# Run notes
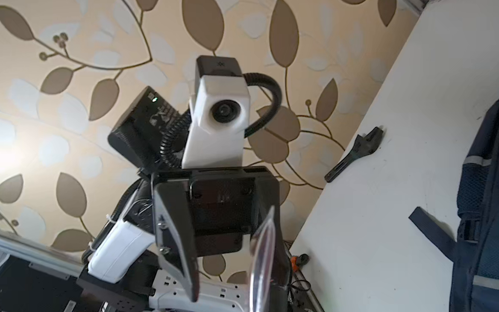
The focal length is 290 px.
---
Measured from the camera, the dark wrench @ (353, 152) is 72 cm away.
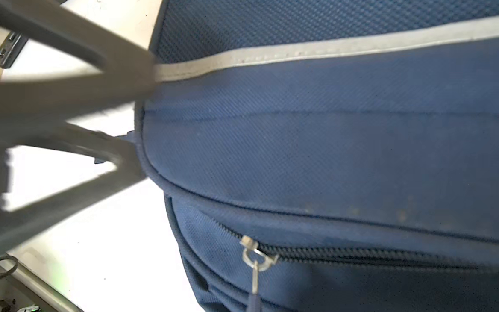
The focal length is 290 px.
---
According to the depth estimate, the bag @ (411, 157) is 7 cm from the camera.
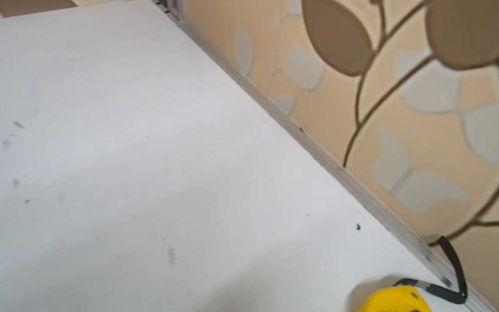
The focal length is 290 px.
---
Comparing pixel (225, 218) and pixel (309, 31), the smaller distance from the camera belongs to pixel (225, 218).
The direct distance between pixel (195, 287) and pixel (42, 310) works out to 10 cm.
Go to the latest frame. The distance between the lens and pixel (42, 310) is 18 cm.
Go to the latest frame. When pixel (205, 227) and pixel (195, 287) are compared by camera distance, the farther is pixel (205, 227).
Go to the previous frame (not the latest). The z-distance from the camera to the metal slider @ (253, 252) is 11 cm.
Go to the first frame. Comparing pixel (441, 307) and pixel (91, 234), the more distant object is pixel (91, 234).
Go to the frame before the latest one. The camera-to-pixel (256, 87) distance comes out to 10 cm.
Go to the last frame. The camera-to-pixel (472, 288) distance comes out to 26 cm.
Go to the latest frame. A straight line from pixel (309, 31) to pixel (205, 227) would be 22 cm long.
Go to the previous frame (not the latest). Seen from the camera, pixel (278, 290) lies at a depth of 11 cm.
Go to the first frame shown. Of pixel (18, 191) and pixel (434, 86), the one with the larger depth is pixel (18, 191).
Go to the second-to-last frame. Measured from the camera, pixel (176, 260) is 26 cm away.
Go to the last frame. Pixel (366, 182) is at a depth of 31 cm.
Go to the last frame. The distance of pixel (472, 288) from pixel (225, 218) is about 24 cm.
